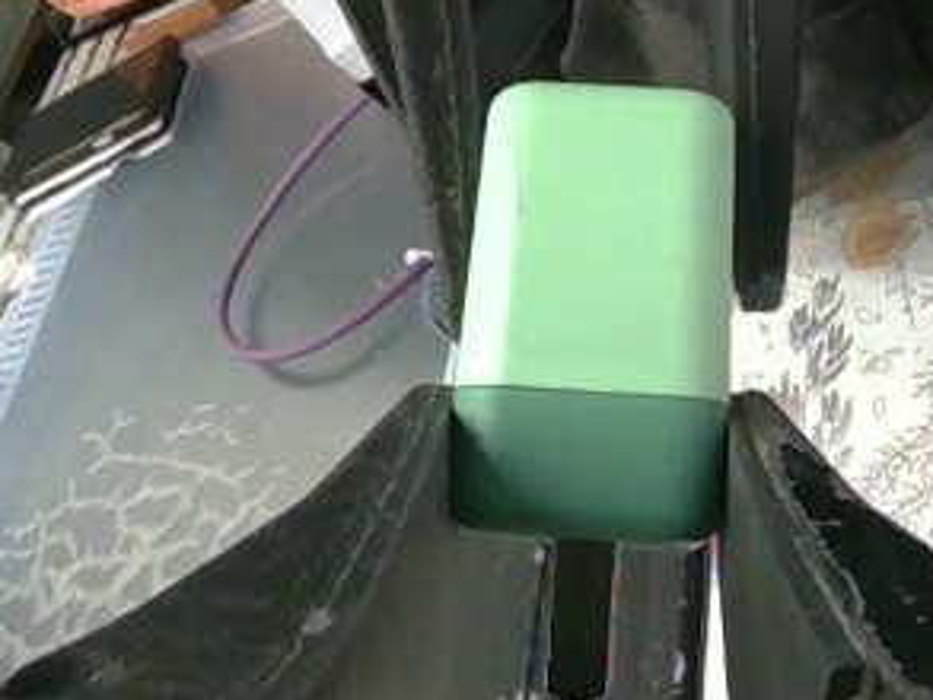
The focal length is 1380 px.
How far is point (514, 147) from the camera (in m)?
0.14
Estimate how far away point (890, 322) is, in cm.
49.2
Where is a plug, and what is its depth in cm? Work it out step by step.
Position in the image: (597, 303)
Edge pixels: (579, 540), (609, 86)
Size in the image = √((609 - 579)² + (540 - 86)²) = 455 px
Real size ≈ 4.5 cm
Depth = focal length · real size / size in the image = 1380 · 4.5 / 455 = 13.6 cm
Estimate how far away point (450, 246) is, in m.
0.16
